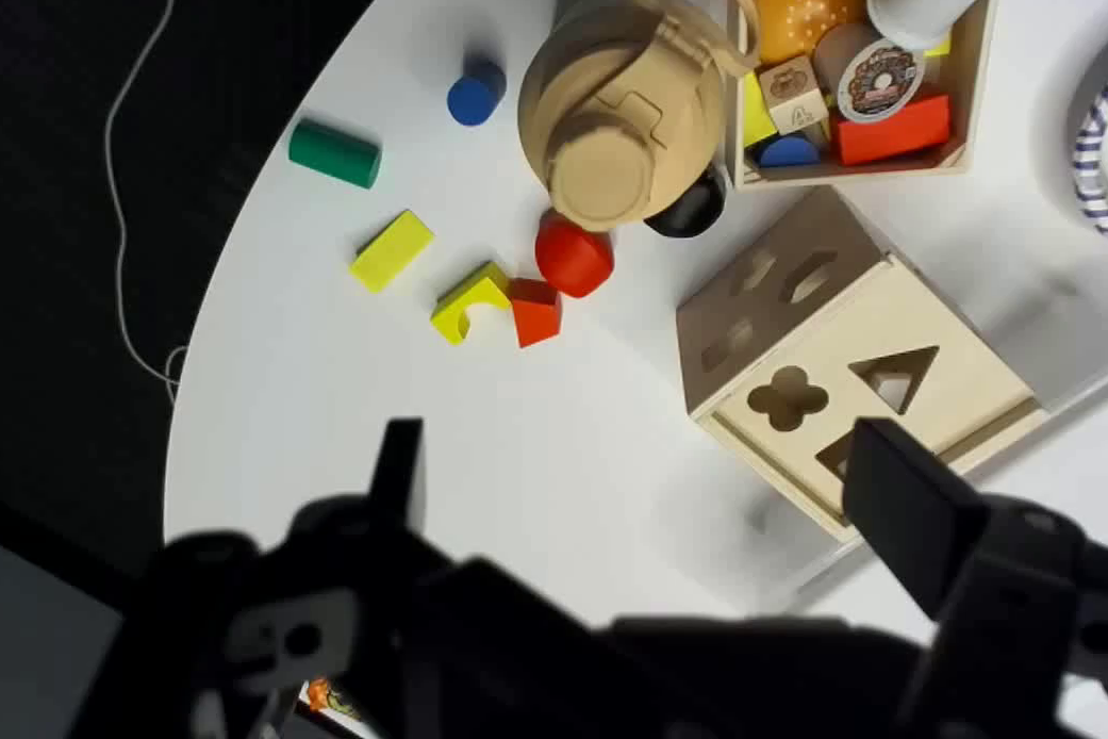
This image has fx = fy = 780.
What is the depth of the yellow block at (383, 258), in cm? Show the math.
Physical size ≈ 6.5 cm
Edge pixels: (360, 282), (421, 221)
Apparent size = sqrt((421 - 360)^2 + (282 - 221)^2) = 86 px
Depth = focal length * physical size / apparent size = 780 * 6.5 / 86 = 59.0 cm
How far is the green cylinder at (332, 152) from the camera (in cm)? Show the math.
Physical size ≈ 6.5 cm
Edge pixels: (290, 137), (377, 168)
Apparent size = sqrt((377 - 290)^2 + (168 - 137)^2) = 92 px
Depth = focal length * physical size / apparent size = 780 * 6.5 / 92 = 55.1 cm
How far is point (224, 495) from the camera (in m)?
0.76
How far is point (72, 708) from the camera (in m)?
1.77
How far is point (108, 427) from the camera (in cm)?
177.4
